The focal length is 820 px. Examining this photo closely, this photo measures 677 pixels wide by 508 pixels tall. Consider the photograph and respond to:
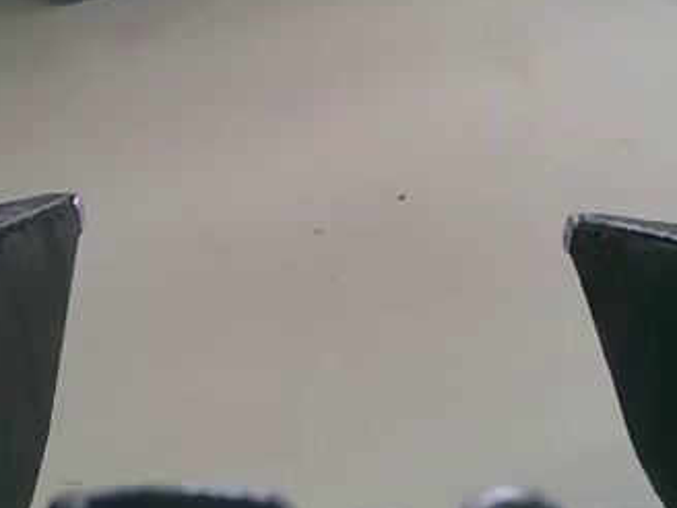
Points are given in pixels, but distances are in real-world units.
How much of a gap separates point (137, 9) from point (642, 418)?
31.3 cm

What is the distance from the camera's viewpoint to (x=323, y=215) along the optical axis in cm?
27.0

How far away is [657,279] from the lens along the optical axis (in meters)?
0.087

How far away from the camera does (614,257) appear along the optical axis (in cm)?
9.7

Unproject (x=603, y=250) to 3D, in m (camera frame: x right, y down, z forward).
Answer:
(0.031, -0.001, 0.099)

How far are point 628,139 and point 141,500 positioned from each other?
276 mm

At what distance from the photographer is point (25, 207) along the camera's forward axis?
0.089 m

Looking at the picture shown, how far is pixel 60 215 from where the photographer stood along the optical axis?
9.5cm

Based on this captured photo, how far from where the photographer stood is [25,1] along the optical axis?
14.03 inches

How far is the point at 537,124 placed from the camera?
0.300 meters

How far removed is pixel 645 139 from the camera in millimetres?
294

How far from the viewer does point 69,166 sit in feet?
0.944

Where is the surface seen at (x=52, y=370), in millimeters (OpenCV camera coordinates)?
(-32, 13, 90)

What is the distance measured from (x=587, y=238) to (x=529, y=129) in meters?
0.203

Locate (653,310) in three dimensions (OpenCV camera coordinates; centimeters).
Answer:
(3.3, 0.6, 8.9)
